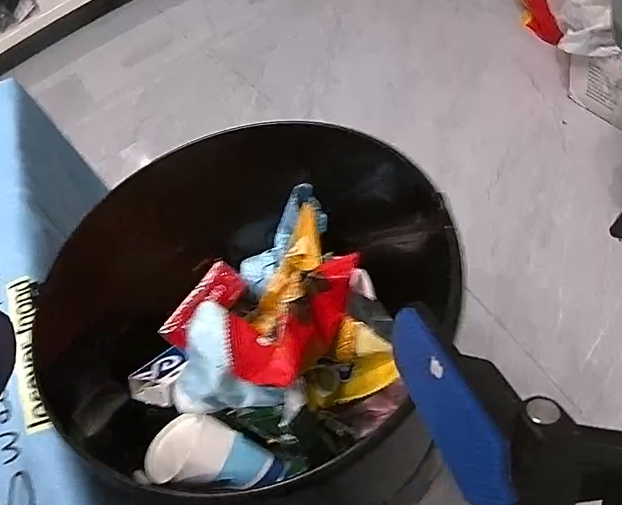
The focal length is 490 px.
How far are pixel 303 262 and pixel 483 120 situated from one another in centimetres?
71.1

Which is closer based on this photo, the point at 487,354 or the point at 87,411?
the point at 87,411

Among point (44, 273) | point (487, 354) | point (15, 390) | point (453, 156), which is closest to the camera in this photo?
point (15, 390)

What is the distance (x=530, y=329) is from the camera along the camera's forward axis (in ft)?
2.033

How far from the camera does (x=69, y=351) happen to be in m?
0.247

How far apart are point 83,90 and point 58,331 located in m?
1.284

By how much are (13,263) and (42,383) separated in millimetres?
109

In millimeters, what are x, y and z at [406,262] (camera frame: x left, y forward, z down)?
(-53, 270, 6)

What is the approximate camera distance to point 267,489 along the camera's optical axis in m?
0.161

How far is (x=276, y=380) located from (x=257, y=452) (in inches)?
3.63

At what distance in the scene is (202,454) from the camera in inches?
9.87

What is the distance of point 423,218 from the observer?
0.241 m

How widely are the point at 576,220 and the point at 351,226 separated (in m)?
0.551

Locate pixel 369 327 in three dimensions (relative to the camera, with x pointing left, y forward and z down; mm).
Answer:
(-30, 243, 37)

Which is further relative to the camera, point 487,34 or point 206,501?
point 487,34

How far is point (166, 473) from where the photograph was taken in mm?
246

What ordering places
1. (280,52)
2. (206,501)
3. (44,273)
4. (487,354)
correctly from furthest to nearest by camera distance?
(280,52) → (487,354) → (44,273) → (206,501)

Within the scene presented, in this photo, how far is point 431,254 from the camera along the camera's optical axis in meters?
0.236

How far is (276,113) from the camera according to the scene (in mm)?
1007

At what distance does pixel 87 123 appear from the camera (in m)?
1.170

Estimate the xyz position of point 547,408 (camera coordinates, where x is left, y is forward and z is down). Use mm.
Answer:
(-44, 80, 29)

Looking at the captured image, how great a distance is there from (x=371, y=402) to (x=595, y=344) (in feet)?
1.586

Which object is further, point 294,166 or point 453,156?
point 453,156
